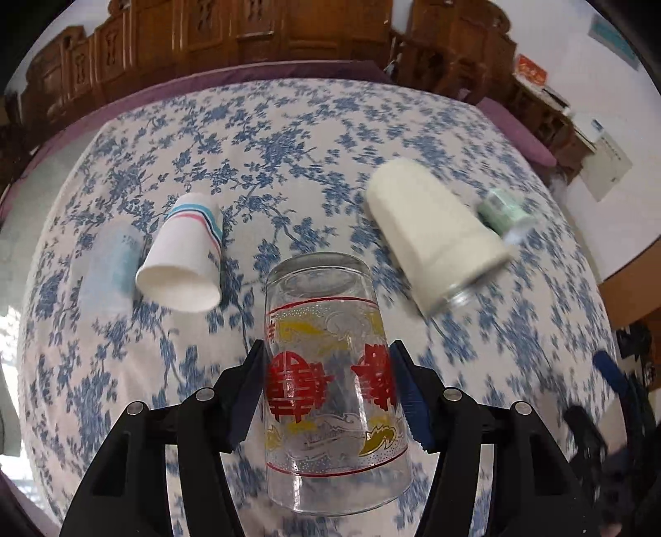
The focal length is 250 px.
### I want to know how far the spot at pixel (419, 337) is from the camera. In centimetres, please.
The camera sees the spot at pixel (419, 337) at a depth of 21.0 centimetres.

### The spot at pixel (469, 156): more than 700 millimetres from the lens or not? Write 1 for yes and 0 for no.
0

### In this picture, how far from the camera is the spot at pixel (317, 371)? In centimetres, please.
Looking through the camera, the spot at pixel (317, 371) is about 8.7 centimetres away.

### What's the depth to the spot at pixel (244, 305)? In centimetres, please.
The camera is separated from the spot at pixel (244, 305) by 20.5 centimetres.

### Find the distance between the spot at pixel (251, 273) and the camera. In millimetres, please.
The range from the camera to the spot at pixel (251, 273) is 218 millimetres.

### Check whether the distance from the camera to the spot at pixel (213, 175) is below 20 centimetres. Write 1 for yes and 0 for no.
0

